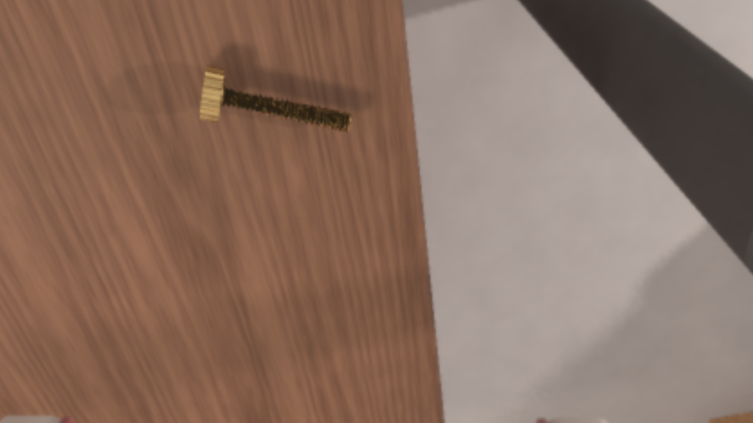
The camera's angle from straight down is 33 deg.
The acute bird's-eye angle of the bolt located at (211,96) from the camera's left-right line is 15 deg.
